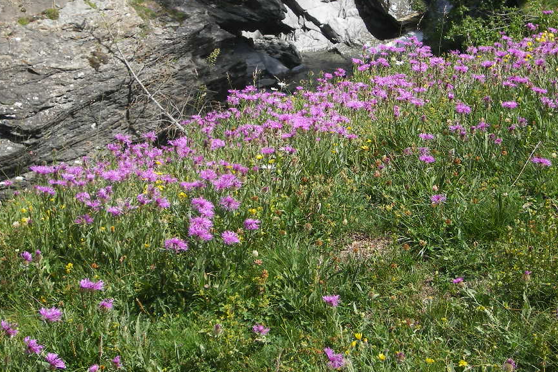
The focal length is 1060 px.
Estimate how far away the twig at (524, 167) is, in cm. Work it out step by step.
Opposite edges: (541, 141), (510, 187)
True size ~ 17.7 cm
Size in pixels = sqrt((541 - 510)**2 + (187 - 141)**2) = 55 px
Distance from the camera = focal length * true size / size in pixels = 1060 * 17.7 / 55 = 341.1 cm
